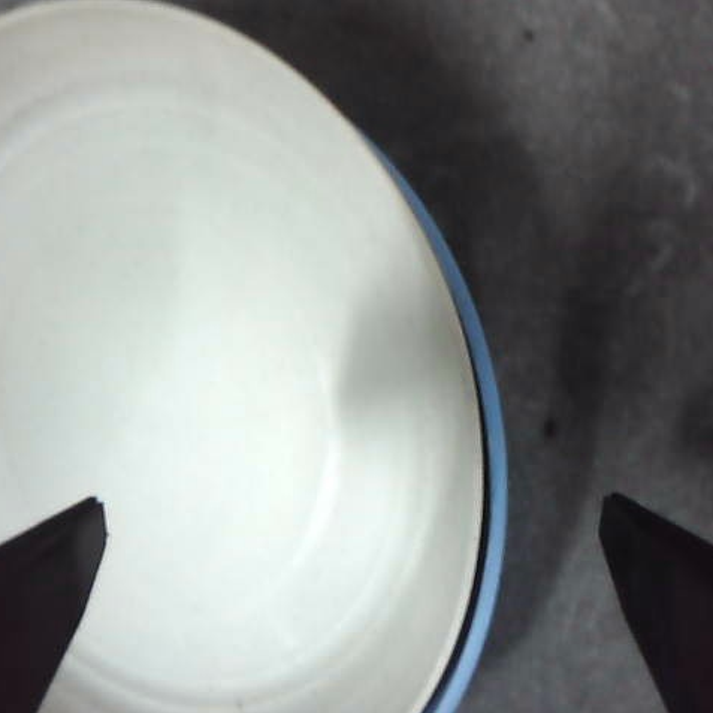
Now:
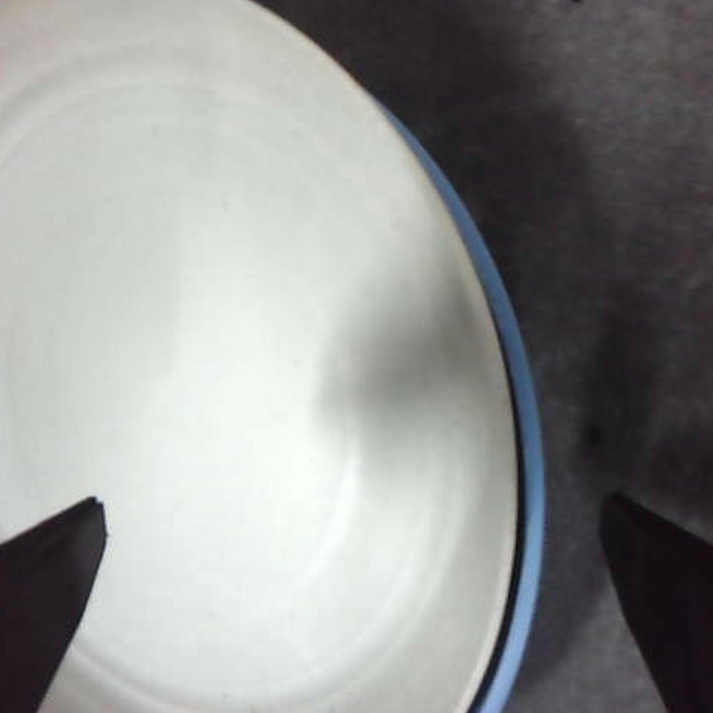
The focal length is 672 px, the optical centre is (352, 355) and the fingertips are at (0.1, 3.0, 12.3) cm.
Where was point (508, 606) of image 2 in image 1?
[475, 586]
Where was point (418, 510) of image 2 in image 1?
[394, 499]
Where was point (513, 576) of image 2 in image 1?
[479, 558]
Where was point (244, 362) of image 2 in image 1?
[231, 367]
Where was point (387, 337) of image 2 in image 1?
[364, 340]
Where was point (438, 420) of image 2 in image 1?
[412, 416]
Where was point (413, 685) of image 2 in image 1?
[390, 664]
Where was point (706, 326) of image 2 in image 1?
[644, 328]
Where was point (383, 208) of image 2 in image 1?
[360, 223]
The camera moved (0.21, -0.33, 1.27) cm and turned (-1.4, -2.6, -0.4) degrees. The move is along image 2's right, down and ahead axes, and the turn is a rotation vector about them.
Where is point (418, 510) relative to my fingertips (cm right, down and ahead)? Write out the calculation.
Match in image 1: (394, 499)
Lens distortion: small
With the camera's turn undone = (394, 499) rotated by (1.4, 2.6, 0.4) degrees = (423, 483)
Parallax in y = 483 - 510 = -27 px
Pixels from centre = 483 - 355 = 128 px
Depth = (focal length × move down - pixels from centre × move ahead) / parallax = (672 × (-0.33) - 128 × 1.27) / (-27) = (-221.76 - 162.56) / (-27) = -384.32 / (-27) = 14.2 cm
Right of the camera = (x - centre x) × depth / focal length = (418 - 352) × 14.2 / 672 = 1.4 cm
Down from the camera = (y - centre y) × depth / focal length = (510 - 355) × 14.2 / 672 = 3.3 cm
Offset = (right, down, depth) - fingertips = (1.4, 3.3, 14.2) - (0.1, 3.0, 12.3) = (1.3, 0.3, 1.9) cm
Between the fingers? no
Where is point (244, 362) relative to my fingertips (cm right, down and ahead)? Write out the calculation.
Match in image 1: (231, 367)
Lens distortion: small, but the parallax is too slight for a reliable depth
Depth by eye ≈ 17.0 cm
Right of the camera = (x - centre x) × depth / focal length = (244 - 352) × 17.0 / 672 = -2.7 cm
Down from the camera = (y - centre y) × depth / focal length = (362 - 355) × 17.0 / 672 = 0.2 cm
Offset = (right, down, depth) - fingertips = (-2.7, 0.2, 17.0) - (0.1, 3.0, 12.3) = (-2.8, -2.8, 4.7) cm
Between the fingers? no
